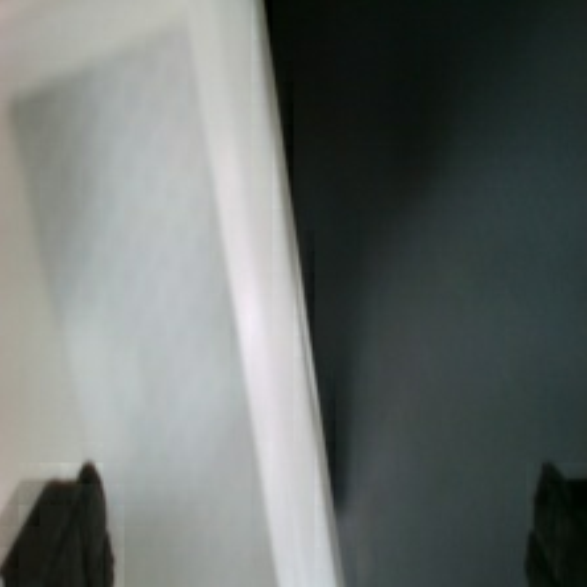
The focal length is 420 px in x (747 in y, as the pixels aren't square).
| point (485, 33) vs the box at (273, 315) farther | the box at (273, 315) |
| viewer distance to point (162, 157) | 128 mm |
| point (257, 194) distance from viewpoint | 127 mm |
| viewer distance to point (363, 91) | 116 mm |
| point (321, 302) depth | 133 mm |
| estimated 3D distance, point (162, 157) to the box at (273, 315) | 44 mm |
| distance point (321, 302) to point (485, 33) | 62 mm |
